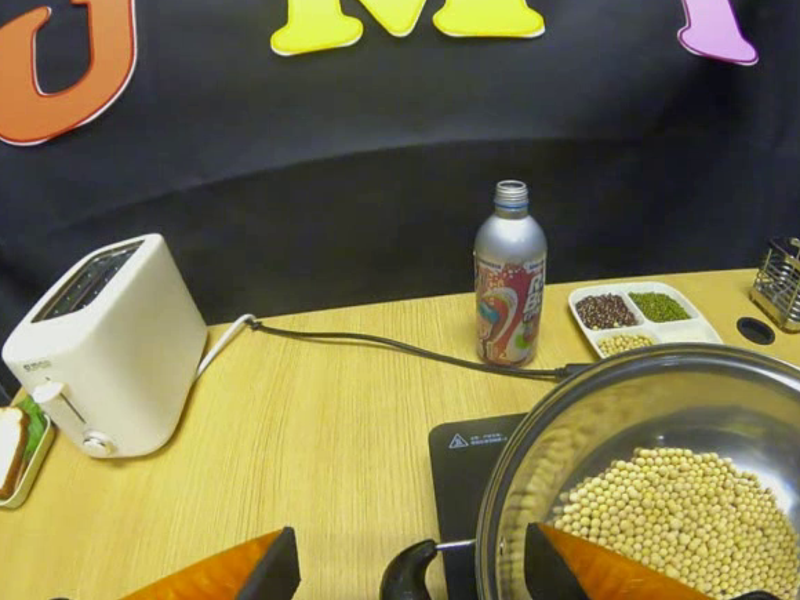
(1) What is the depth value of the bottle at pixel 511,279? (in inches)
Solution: I'd estimate 13.7 inches.
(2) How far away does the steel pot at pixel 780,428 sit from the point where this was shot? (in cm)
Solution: Its depth is about 21.4 centimeters.
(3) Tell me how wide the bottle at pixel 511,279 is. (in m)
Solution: Approximately 0.060 meters.
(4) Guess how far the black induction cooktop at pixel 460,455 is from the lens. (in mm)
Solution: 288 millimeters or so.
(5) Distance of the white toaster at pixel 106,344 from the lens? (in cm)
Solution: Roughly 29.5 centimeters.
